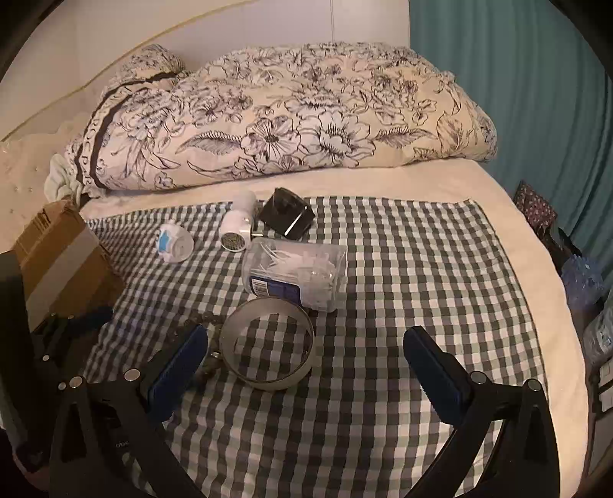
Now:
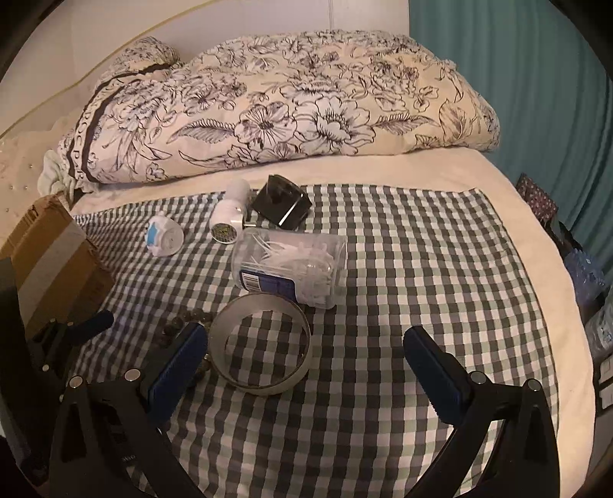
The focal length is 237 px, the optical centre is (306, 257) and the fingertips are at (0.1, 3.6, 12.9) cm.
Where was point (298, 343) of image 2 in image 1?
[302, 343]
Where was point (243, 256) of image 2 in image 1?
[251, 263]
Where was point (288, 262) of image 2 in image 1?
[293, 270]
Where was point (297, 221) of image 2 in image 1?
[301, 231]
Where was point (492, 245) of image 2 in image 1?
[484, 253]
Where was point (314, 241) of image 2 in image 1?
[317, 250]
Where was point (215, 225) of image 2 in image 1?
[224, 234]
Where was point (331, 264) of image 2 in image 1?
[332, 272]
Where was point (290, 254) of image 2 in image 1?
[295, 263]
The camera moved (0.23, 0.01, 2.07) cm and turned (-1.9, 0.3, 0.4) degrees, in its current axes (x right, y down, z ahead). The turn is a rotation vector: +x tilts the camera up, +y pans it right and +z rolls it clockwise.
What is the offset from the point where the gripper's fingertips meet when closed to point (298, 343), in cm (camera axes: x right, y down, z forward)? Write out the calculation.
In image 1: (302, 343)
Lens distortion: small
Without the rotation = (302, 343) rotated by (1.9, -0.3, -0.4) degrees = (301, 334)
Shift in y = 334 - 343 = -9 px, too small to triangulate
Estimated depth ≈ 18.9 cm
Right of the camera ≈ -0.6 cm
Down from the camera ≈ 7.2 cm
Offset = (right, down, depth) - fingertips = (-0.6, 7.2, 18.9) - (0.1, 3.6, 12.9) = (-0.7, 3.6, 6.0) cm
Between the fingers? no
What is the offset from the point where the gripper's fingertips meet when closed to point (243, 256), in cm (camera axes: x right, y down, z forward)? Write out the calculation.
In image 1: (251, 263)
Lens distortion: small
Without the rotation = (251, 263) rotated by (1.9, -0.3, -0.4) degrees = (250, 256)
Shift in x = 250 - 243 = 7 px, too small to triangulate
Estimated depth ≈ 19.5 cm
Right of the camera = (x - centre x) × depth / focal length = (243 - 306) × 19.5 / 237 = -5.2 cm
Down from the camera = (y - centre y) × depth / focal length = (256 - 257) × 19.5 / 237 = -0.1 cm
Offset = (right, down, depth) - fingertips = (-5.2, -0.1, 19.5) - (0.1, 3.6, 12.9) = (-5.3, -3.7, 6.6) cm
Between the fingers? no
